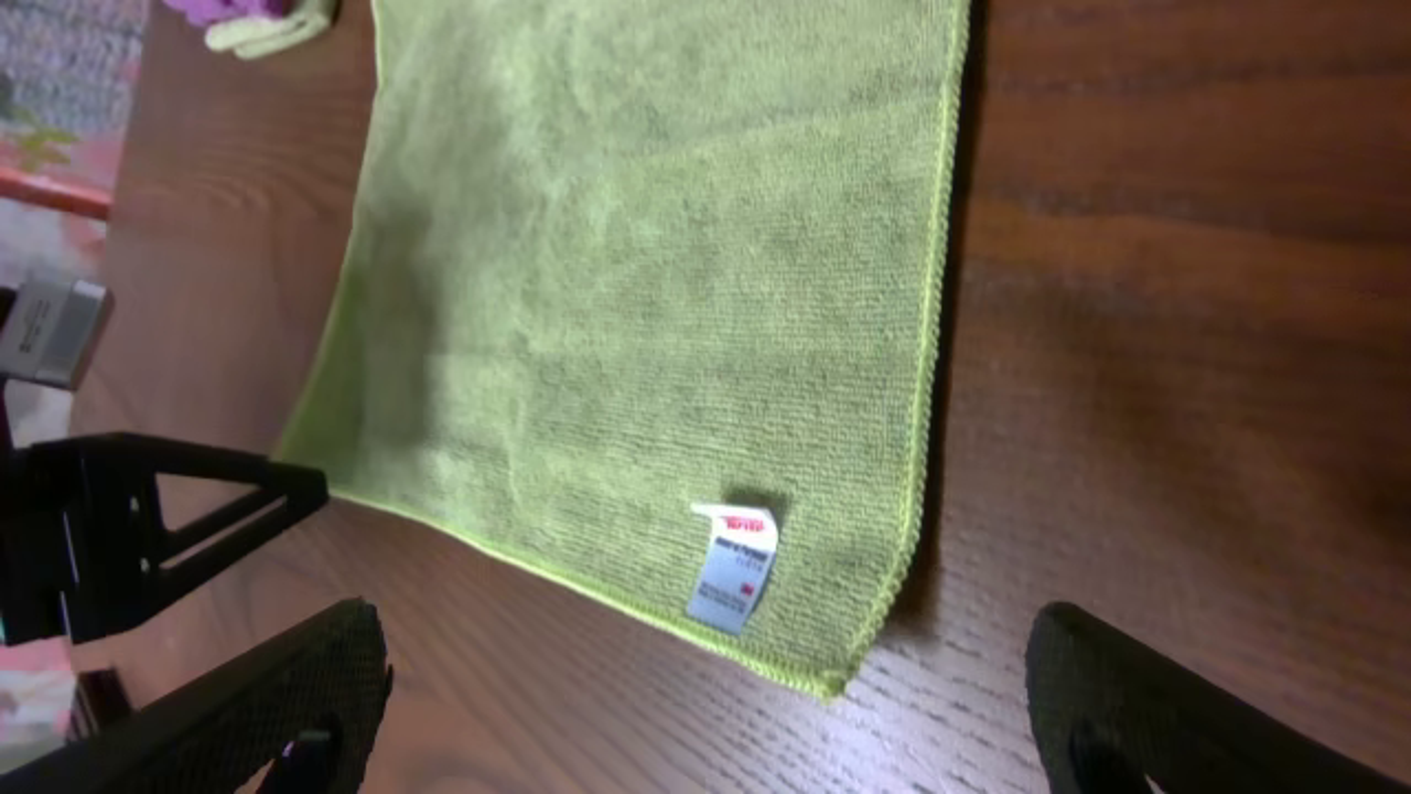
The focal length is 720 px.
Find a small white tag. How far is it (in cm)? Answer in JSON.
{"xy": [741, 548], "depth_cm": 18.9}
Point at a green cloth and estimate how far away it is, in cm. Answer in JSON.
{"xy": [629, 340], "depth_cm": 22.5}
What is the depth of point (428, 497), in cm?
28.8
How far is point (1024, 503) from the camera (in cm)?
14.8
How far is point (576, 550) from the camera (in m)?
0.228
